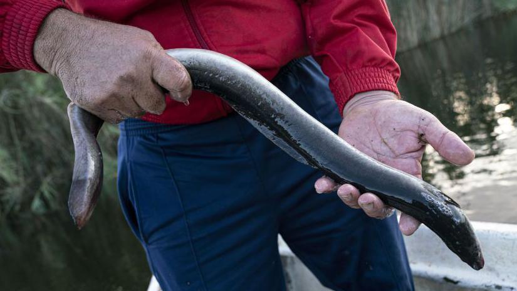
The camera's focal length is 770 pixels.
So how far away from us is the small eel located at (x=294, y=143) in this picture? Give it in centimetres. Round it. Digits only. 100
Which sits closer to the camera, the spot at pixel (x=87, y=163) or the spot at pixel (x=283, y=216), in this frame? spot at pixel (x=87, y=163)
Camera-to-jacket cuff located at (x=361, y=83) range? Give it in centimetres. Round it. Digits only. 105
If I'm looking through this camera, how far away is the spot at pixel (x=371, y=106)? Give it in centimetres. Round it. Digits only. 104
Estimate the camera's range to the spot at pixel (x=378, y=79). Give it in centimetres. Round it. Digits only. 105
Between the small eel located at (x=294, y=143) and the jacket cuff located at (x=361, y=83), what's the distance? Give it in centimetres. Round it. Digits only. 13
